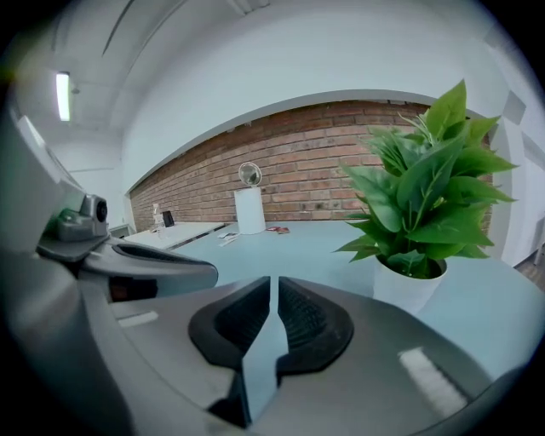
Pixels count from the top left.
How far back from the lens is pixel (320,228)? About 56.4 cm from the camera.
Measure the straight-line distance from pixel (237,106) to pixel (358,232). I get 90.8 cm.
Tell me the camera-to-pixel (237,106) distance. It's 60.8 cm away.
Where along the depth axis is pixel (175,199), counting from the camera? 117.7 cm from the camera.
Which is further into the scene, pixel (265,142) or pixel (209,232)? The more distant is pixel (209,232).
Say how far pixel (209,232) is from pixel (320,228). I get 72.2 cm.
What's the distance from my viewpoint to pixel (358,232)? Maybe 45.0 cm.
